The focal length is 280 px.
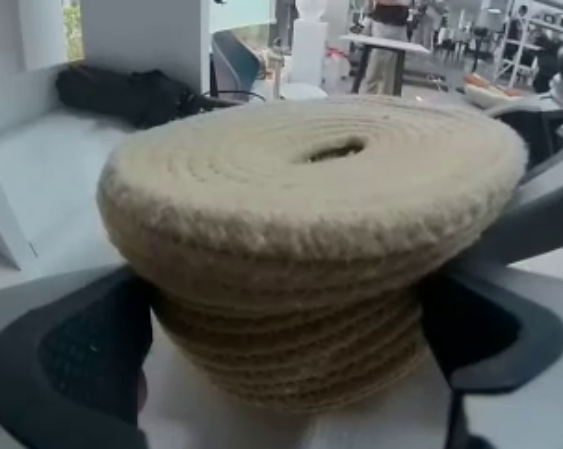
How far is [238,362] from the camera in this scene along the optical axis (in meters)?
0.098

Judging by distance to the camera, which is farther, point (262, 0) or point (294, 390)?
point (262, 0)

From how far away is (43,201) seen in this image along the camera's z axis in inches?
8.45

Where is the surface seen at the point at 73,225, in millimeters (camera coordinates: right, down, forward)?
(-165, 10, 203)

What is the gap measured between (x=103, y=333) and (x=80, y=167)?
0.802 feet

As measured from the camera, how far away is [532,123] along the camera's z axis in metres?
0.133

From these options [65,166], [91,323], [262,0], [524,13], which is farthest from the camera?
[524,13]

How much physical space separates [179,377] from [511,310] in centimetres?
14.7

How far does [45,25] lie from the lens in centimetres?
30.0

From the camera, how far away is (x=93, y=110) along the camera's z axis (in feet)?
1.057

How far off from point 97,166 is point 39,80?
0.213 metres

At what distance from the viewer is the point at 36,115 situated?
0.313 meters

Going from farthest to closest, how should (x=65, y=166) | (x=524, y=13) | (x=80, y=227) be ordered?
(x=524, y=13)
(x=65, y=166)
(x=80, y=227)

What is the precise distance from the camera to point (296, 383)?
0.103m

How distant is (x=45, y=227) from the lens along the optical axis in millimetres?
197

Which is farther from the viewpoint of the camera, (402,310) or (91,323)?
(402,310)

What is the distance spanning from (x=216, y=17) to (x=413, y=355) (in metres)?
1.968

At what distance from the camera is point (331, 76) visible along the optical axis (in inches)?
108.63

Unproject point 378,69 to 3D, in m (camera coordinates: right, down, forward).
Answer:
(0.910, -1.390, 2.210)

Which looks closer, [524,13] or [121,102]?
[121,102]

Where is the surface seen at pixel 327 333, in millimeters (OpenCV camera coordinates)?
(14, 34, 89)

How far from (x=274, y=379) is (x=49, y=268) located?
175mm
